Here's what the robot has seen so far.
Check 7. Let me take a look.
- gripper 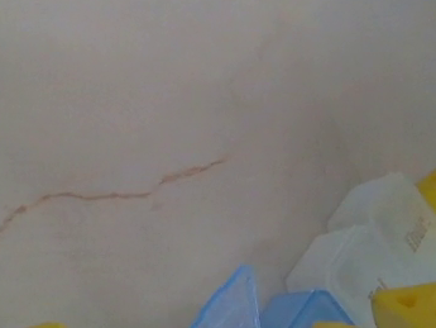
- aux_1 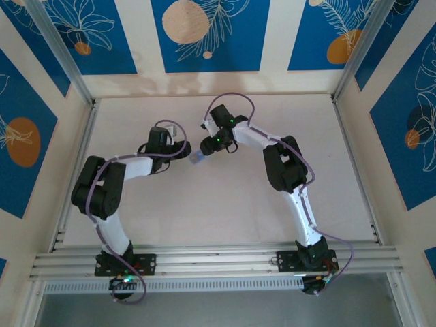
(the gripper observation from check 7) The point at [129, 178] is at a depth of 15 cm.
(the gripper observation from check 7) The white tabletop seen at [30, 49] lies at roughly 14 cm from the camera.
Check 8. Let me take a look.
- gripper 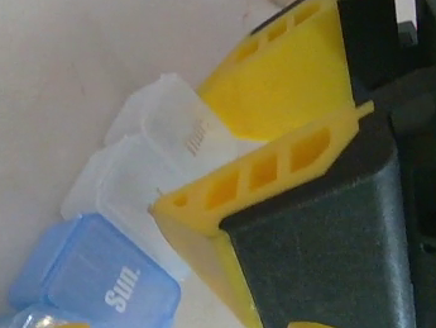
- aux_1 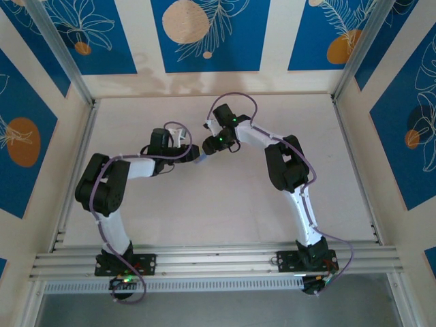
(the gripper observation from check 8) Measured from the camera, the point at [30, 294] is 12 cm away.
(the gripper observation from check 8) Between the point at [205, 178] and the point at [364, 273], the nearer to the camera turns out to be the point at [364, 273].
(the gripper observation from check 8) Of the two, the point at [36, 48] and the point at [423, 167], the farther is the point at [36, 48].
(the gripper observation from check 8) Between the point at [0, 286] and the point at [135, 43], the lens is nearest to the point at [0, 286].
